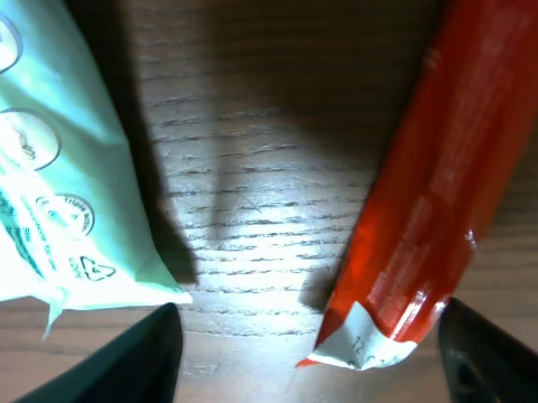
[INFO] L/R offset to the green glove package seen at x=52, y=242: Left: 0.061 metres
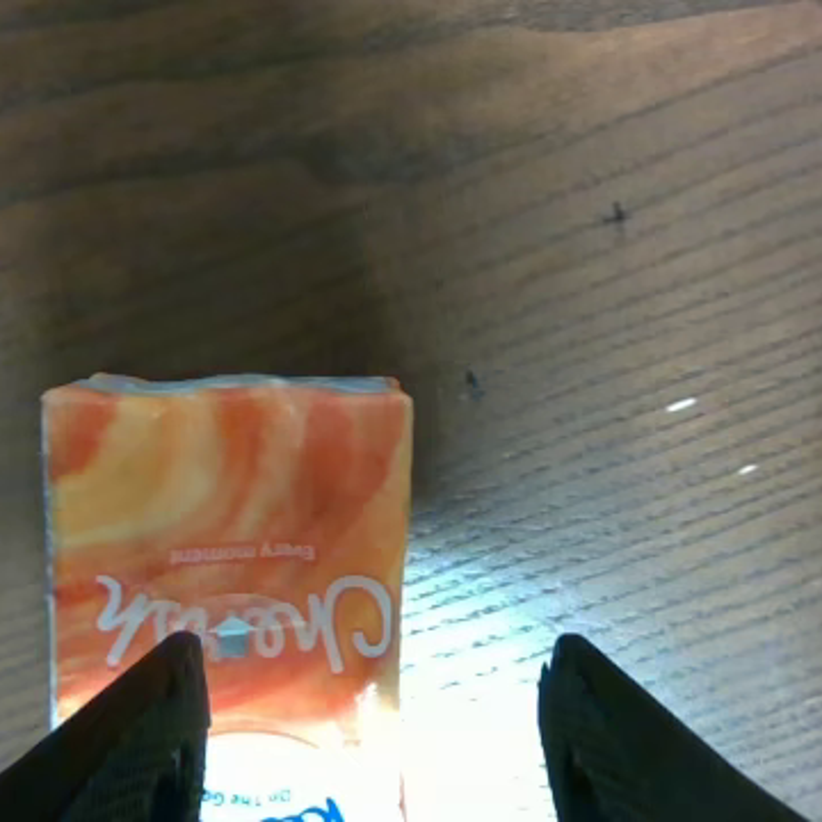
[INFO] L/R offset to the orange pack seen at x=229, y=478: Left: 0.017 metres
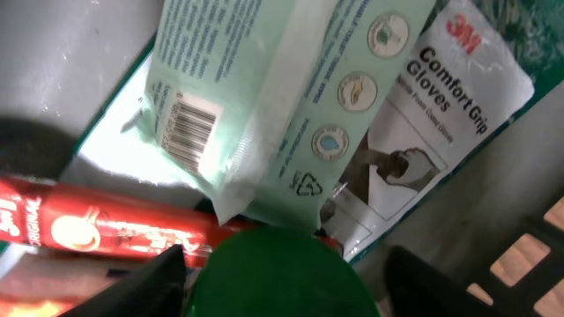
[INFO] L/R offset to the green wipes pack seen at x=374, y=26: Right: 0.029 metres
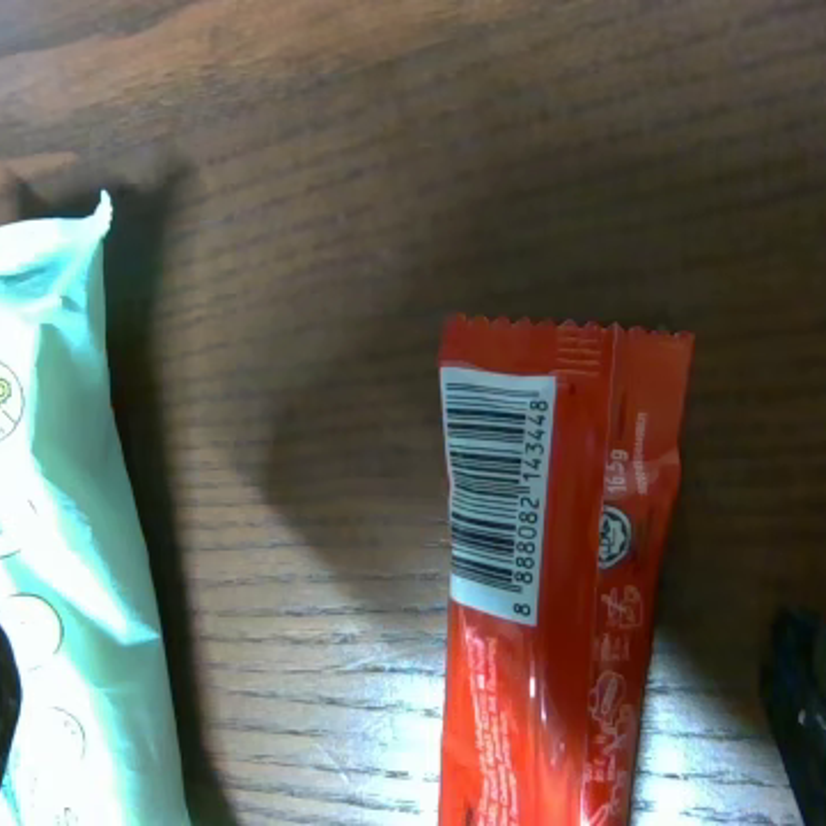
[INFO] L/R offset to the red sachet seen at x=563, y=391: Right: 0.025 metres
